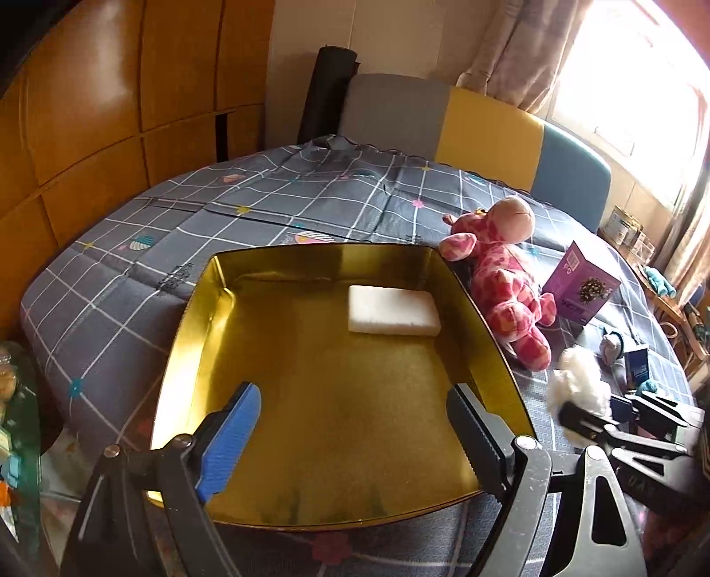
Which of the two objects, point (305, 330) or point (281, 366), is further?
point (305, 330)

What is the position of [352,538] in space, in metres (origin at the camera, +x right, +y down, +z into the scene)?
(0.000, 0.166, 0.147)

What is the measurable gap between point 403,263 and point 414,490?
0.846 ft

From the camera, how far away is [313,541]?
14.2 cm

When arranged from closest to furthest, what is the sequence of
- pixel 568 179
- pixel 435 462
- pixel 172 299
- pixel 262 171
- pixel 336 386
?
pixel 435 462
pixel 336 386
pixel 172 299
pixel 262 171
pixel 568 179

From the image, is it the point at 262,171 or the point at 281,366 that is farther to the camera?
the point at 262,171

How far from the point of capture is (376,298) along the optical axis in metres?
0.29

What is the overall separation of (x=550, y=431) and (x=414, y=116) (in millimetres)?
986

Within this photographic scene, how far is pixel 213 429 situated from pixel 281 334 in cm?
20.0

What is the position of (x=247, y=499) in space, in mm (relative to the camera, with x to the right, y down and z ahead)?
(-80, 143, 158)

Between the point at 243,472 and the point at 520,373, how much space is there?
0.30 meters

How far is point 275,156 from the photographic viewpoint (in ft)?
2.31

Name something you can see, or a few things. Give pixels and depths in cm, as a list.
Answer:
- white sponge (393, 309): 28.1 cm
- gold tray (186, 320): 21.9 cm

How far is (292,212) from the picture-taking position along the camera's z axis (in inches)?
18.47

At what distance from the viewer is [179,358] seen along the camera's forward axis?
0.20 m

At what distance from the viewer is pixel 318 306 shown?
305 millimetres

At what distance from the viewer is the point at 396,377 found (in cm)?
24.9

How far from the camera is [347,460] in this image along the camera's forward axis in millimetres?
191
